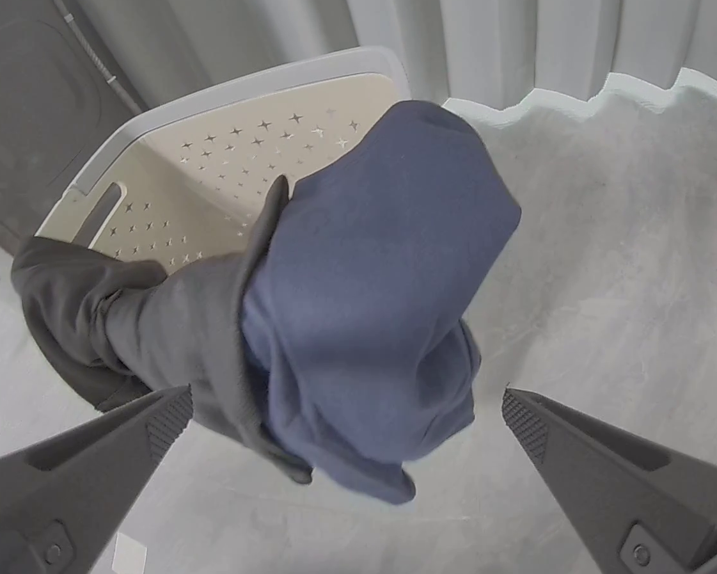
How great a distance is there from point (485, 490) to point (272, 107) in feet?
1.65

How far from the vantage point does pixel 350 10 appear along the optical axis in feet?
1.73

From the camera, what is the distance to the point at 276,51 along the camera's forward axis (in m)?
0.60

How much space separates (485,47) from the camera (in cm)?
54.0

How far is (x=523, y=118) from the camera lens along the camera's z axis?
2.155ft

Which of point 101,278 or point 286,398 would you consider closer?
point 286,398

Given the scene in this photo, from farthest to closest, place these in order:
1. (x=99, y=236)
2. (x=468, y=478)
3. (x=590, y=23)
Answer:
(x=590, y=23), (x=468, y=478), (x=99, y=236)

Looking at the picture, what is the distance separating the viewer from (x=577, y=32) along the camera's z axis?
0.48 meters

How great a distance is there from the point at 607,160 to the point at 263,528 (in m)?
0.85

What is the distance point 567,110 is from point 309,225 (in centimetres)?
80.3

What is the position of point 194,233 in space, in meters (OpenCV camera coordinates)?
(-0.249, -0.075, 0.465)

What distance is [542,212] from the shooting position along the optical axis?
1.734 ft

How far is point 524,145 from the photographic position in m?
0.61

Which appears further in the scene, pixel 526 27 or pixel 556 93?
pixel 556 93

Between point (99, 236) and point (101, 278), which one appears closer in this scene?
point (101, 278)

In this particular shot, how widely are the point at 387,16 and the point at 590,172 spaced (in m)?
0.49

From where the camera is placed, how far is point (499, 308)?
18.52 inches

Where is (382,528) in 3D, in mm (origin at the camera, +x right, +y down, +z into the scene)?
(32, 298, 370)

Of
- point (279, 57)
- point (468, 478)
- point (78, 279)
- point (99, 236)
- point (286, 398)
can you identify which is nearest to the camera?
point (286, 398)

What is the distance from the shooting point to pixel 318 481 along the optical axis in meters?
0.41

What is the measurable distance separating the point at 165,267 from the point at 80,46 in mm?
486

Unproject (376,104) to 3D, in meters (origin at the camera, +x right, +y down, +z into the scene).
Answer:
(0.019, -0.172, 0.285)

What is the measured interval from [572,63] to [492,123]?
0.746 ft
